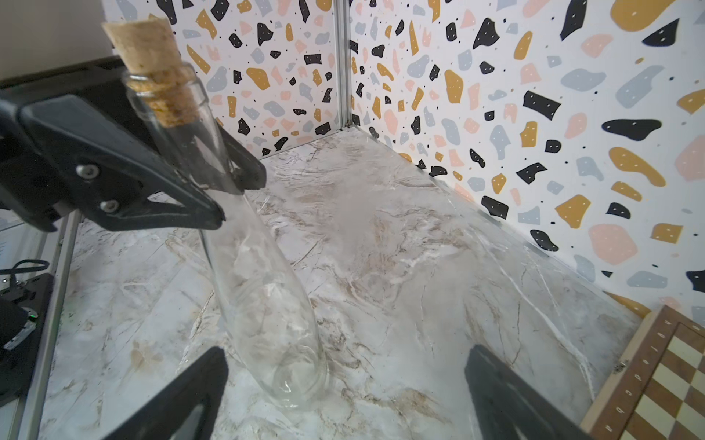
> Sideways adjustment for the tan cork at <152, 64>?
For the fingers to line up with the tan cork at <152, 64>, the hand should shift 7.8 cm left.
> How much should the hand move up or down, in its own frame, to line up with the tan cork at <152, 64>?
The gripper's vertical error to the tan cork at <152, 64>, expressed in its own frame, is 9.5 cm up.
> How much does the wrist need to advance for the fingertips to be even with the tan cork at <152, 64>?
The approach-axis offset between the TCP and the tan cork at <152, 64> is 4.9 cm.
